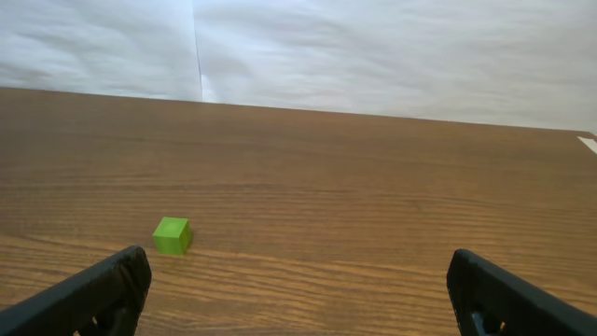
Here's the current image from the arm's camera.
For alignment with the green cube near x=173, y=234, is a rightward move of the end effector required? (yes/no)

no

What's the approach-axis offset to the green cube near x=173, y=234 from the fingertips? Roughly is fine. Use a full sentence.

Measured along the approach axis, the fingertips are short of the green cube near x=173, y=234 by 6 inches.

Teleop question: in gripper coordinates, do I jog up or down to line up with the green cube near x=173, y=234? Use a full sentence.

In the gripper frame, the vertical direction toward the green cube near x=173, y=234 is down.

